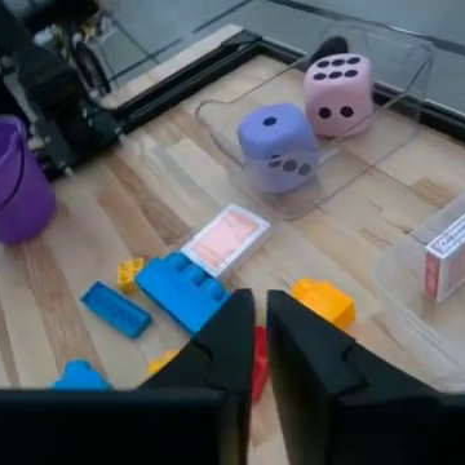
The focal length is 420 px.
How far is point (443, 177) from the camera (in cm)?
47.7
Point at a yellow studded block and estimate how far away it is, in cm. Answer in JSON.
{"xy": [131, 266], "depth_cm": 50.2}
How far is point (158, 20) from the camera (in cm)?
356.0
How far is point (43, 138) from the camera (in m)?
0.76
